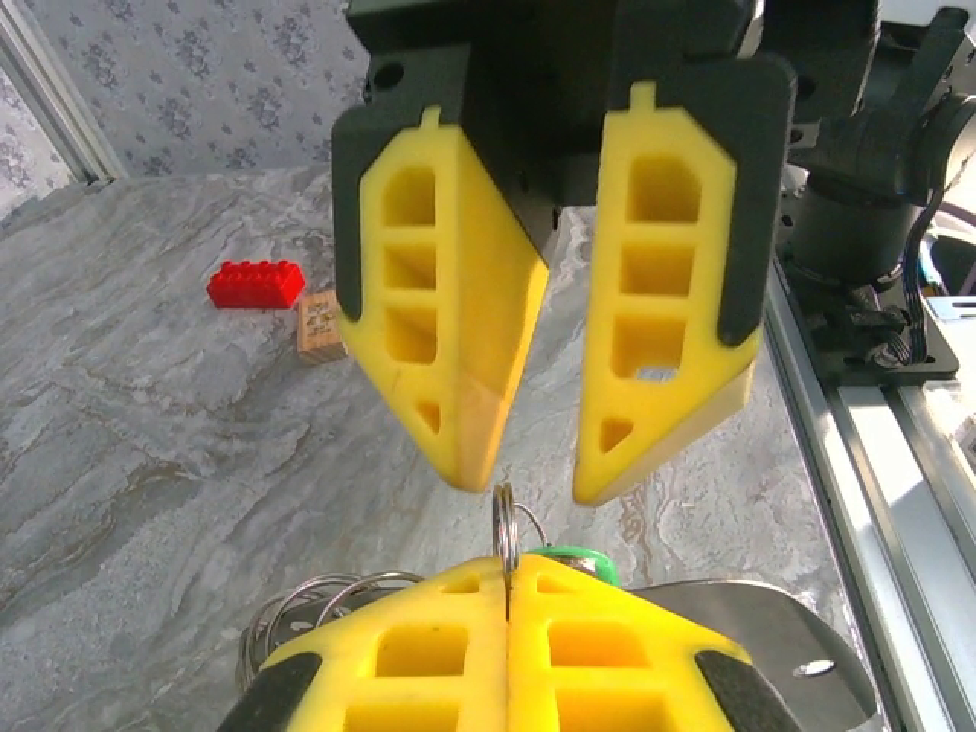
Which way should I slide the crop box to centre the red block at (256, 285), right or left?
Left
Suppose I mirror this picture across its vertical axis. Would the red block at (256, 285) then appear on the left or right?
Right
